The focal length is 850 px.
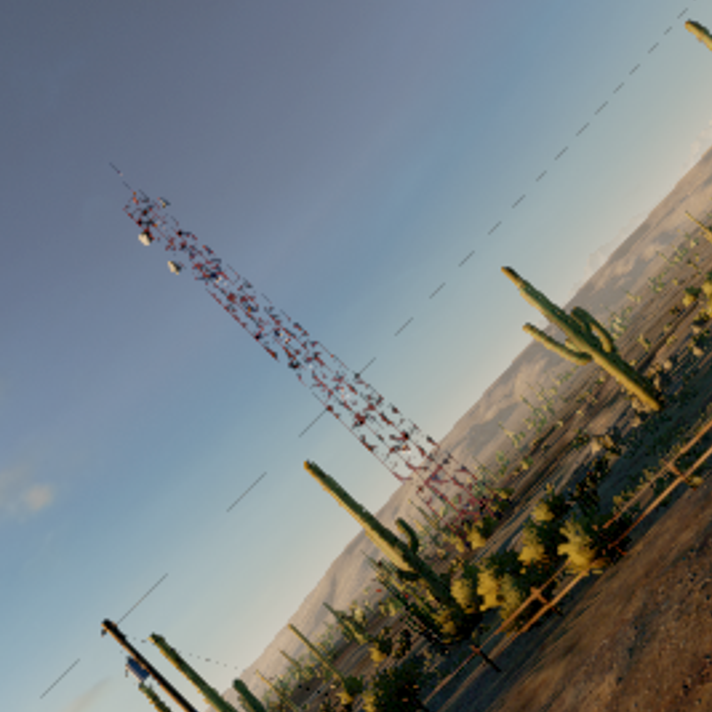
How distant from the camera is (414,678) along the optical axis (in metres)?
33.8

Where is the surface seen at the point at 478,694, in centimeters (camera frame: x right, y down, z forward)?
(343, 900, 2298)

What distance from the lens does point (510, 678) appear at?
69.4ft

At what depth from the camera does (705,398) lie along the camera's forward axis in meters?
29.3

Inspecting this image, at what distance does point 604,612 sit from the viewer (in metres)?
18.0

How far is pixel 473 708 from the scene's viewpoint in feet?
72.8

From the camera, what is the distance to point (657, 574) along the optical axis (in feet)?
52.9

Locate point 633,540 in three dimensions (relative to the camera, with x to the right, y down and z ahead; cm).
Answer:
(714, 462, 2127)

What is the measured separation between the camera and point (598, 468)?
119ft

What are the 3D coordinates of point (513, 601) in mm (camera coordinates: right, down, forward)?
(4392, 6572, 23002)

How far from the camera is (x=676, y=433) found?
27198 mm

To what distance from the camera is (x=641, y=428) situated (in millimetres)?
38868
